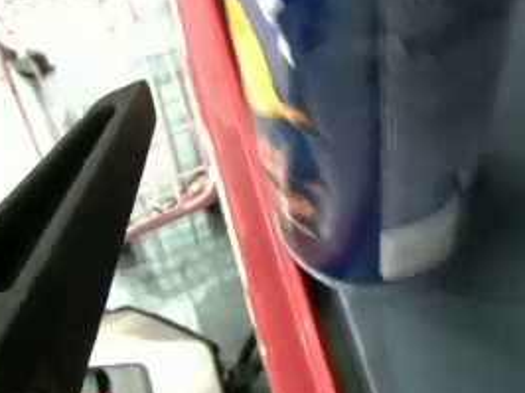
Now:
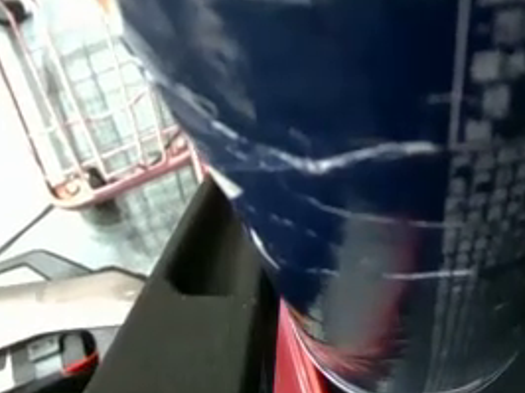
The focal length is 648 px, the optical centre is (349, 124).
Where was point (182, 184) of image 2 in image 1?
[196, 229]
